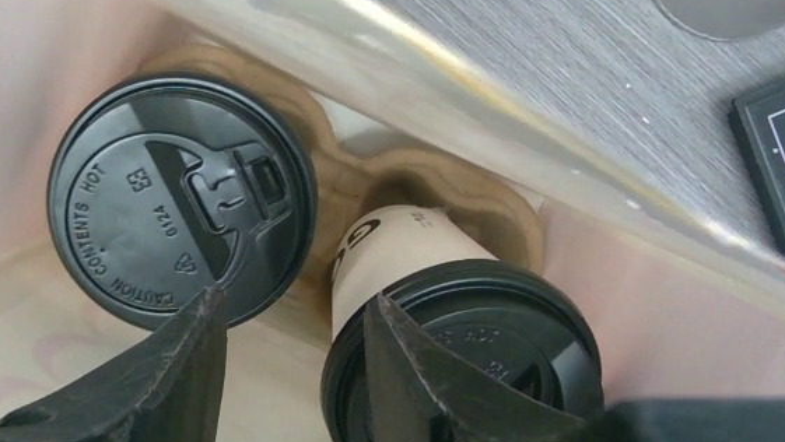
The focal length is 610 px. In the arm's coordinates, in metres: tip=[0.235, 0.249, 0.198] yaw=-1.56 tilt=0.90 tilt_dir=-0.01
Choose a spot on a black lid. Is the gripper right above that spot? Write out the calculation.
Black lid: pixel (184, 189)
Where the gripper would land: (291, 275)
Gap right in the image: about -0.035 m
Gap up in the image: about 0.033 m
Image right, in the arm's axes = (cos(yaw), sin(yaw)) = (cos(-1.56), sin(-1.56)) = (0.011, -1.000)
Image up, in the arm's axes = (-sin(yaw), cos(yaw)) = (1.000, 0.011)
Move = gap right * image right + gap up * image up = -0.035 * (0.011, -1.000) + 0.033 * (1.000, 0.011) = (0.033, 0.035) m
New position = tip + move = (0.235, 0.249) + (0.033, 0.035) = (0.268, 0.284) m
Distance to move = sqrt(0.033^2 + 0.035^2) = 0.048 m
Lined up (within 0.02 m)? 0.048 >= 0.02, so no
